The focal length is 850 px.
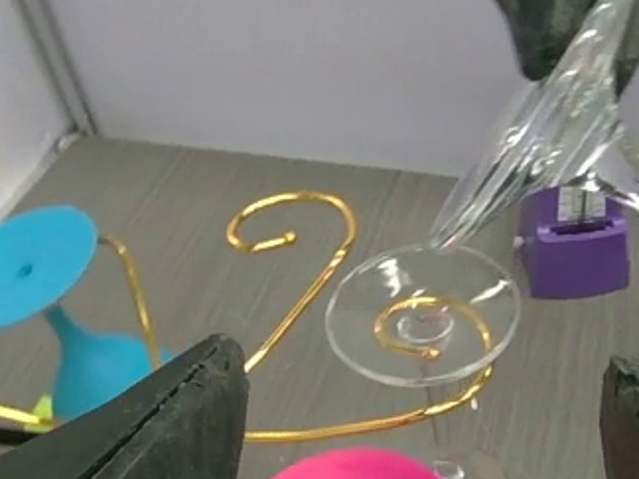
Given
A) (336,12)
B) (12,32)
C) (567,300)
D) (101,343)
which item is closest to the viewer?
(101,343)

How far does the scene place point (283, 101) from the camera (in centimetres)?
99.7

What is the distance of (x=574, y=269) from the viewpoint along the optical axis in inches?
29.51

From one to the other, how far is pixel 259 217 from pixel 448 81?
248 mm

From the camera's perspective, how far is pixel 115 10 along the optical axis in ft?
3.26

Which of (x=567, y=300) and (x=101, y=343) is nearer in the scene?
(x=101, y=343)

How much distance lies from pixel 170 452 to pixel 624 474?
0.07m

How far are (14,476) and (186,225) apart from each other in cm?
84.9

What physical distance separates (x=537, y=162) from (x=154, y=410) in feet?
0.30

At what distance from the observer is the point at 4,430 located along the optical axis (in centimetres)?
60.5

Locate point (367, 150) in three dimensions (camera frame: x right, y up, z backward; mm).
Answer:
(58, 101, -977)

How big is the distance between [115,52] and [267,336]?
43.0 cm

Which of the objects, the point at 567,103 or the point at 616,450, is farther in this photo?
the point at 567,103

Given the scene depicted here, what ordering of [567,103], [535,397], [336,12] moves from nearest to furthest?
1. [567,103]
2. [535,397]
3. [336,12]

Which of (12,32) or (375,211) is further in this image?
(12,32)

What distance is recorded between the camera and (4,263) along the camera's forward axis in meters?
0.41

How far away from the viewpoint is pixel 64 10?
3.344 feet

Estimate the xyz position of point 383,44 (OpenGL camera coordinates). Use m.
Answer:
(0.070, 0.205, -0.902)

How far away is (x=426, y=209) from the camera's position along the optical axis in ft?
2.92

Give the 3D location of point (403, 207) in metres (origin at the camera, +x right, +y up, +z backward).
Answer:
(0.091, 0.033, -0.900)

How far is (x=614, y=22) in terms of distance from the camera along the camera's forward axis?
0.17 meters

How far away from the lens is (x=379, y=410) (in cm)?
71.2

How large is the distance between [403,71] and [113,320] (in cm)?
39.0
